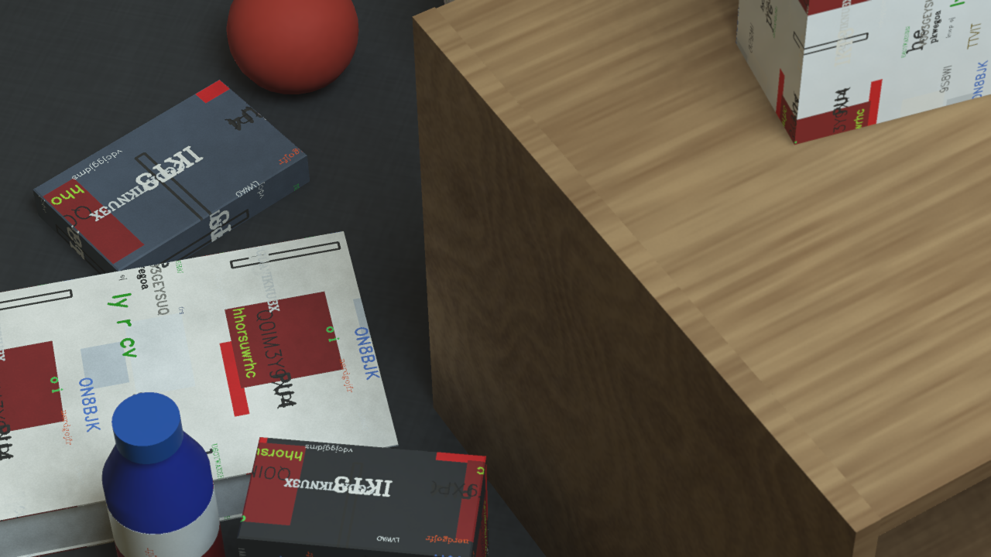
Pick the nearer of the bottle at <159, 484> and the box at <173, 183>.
The bottle
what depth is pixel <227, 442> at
Approximately 1.25 m
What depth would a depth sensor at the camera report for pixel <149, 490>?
Approximately 1.14 m
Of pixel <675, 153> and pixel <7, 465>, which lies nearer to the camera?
Pixel <675, 153>
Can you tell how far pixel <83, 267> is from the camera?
Approximately 1.37 m
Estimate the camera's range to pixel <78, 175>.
Approximately 1.38 m
